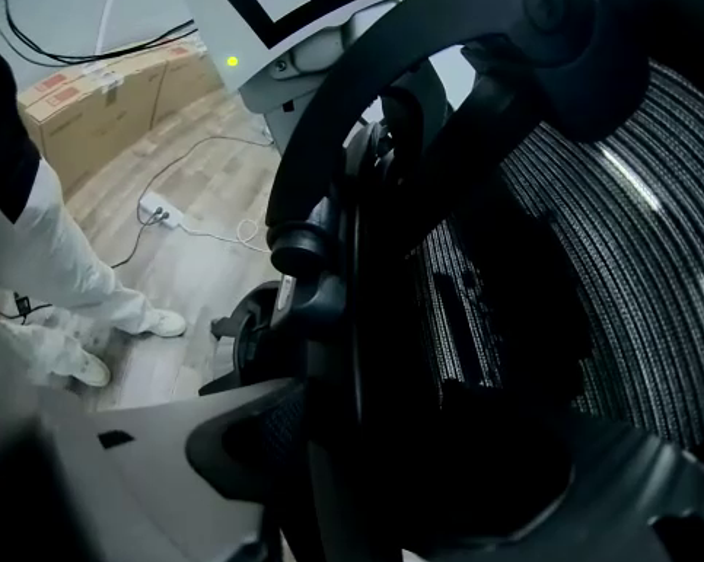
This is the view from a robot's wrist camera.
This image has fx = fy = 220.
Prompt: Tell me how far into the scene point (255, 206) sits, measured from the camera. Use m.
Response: Roughly 1.332 m

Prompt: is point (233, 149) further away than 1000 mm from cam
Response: Yes

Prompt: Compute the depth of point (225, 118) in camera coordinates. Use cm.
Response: Roughly 138.3 cm

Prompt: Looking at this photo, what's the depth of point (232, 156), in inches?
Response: Roughly 52.3 in

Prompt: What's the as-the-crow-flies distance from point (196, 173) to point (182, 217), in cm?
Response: Roughly 33.3 cm

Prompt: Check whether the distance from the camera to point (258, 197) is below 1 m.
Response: No

